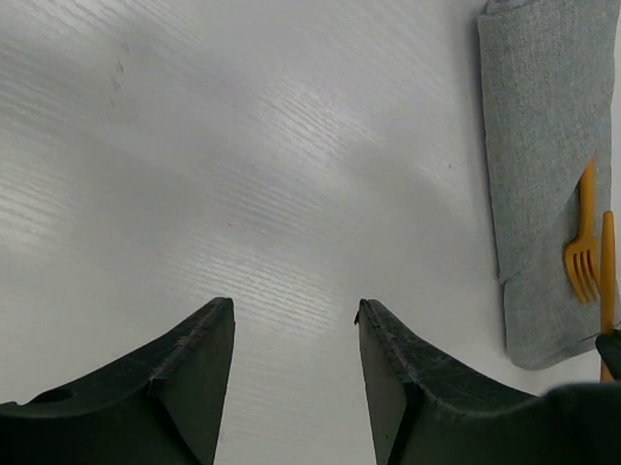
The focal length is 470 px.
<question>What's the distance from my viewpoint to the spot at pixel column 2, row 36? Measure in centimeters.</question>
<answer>The spot at pixel column 2, row 36 sits about 18.4 centimeters away.</answer>
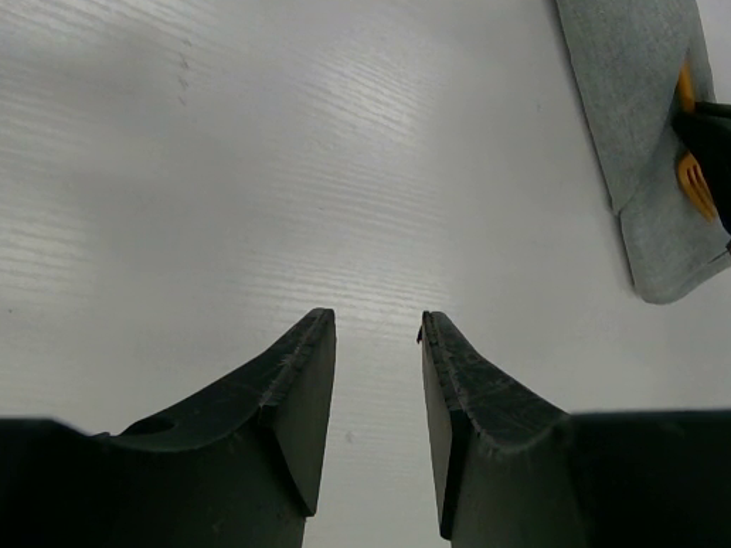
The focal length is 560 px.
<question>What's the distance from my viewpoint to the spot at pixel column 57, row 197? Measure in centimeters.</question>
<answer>The spot at pixel column 57, row 197 sits about 22.6 centimeters away.</answer>
